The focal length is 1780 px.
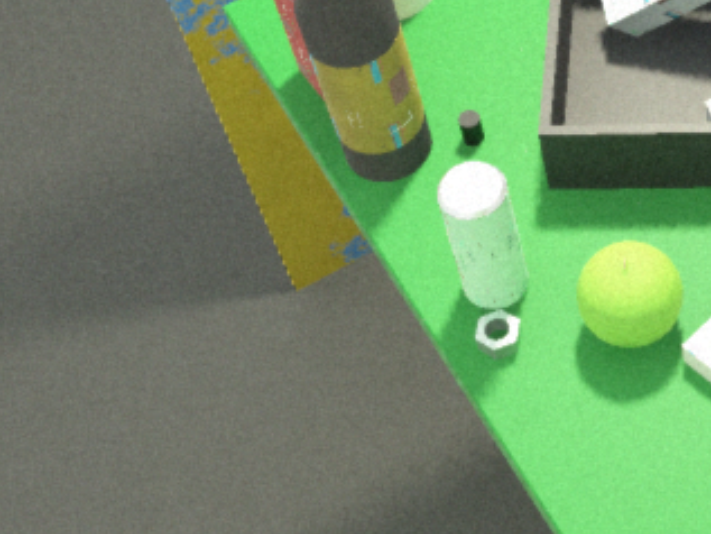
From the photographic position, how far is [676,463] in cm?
130.8

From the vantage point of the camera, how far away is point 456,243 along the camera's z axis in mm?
1349

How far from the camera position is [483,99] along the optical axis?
1.537m

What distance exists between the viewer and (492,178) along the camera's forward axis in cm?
132.1
